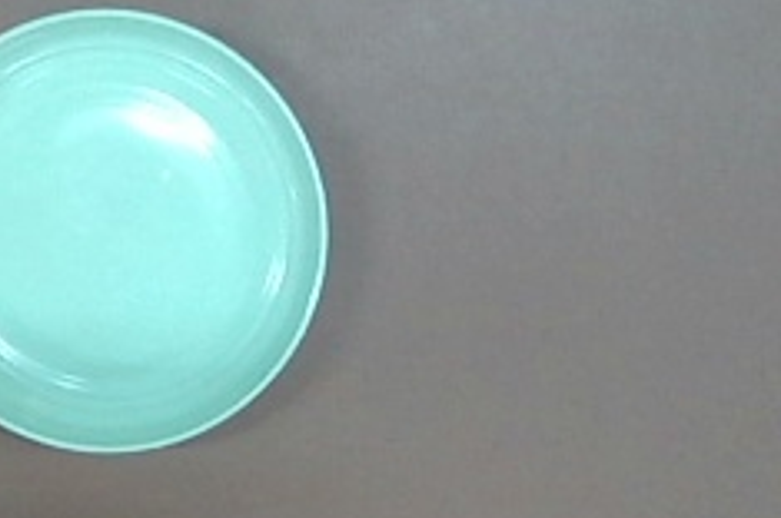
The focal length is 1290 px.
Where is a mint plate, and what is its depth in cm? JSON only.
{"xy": [104, 237], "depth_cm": 59.7}
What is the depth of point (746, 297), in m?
0.60
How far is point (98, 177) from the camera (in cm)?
59.3
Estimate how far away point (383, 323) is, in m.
0.60
